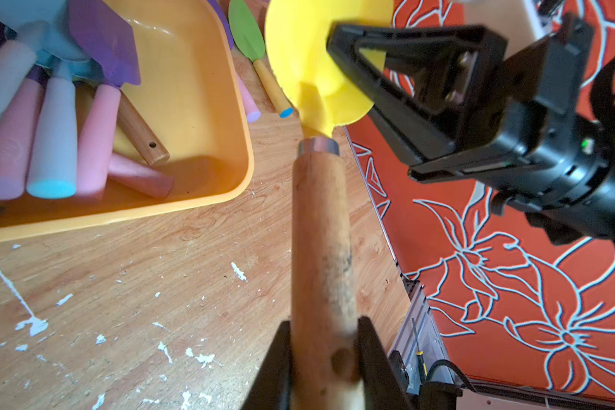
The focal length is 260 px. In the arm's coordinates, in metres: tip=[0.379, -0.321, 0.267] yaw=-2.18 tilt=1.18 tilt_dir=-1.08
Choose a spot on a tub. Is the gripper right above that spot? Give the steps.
Tub: pixel (188, 79)
Where the gripper would land: (128, 332)
Gap right in the image ~ -0.020 m, after correcting for the viewing angle (in raw pixels, the point is right of the landing spot)
Gap up in the image ~ 0.276 m
Image right, in the arm's axes = (cos(yaw), sin(yaw)) = (cos(-2.18), sin(-2.18)) = (-0.572, -0.820)
Image up, in the arm's axes = (-sin(yaw), cos(yaw)) = (0.820, -0.572)
Move = gap right * image right + gap up * image up = -0.020 * (-0.572, -0.820) + 0.276 * (0.820, -0.572) = (0.238, -0.141) m
New position = tip + move = (0.379, -0.321) + (0.238, -0.141) = (0.617, -0.462) m
Length of the move = sqrt(0.238**2 + (-0.141)**2) = 0.277 m
Lined up (within 0.02 m)? 0.277 >= 0.02, so no
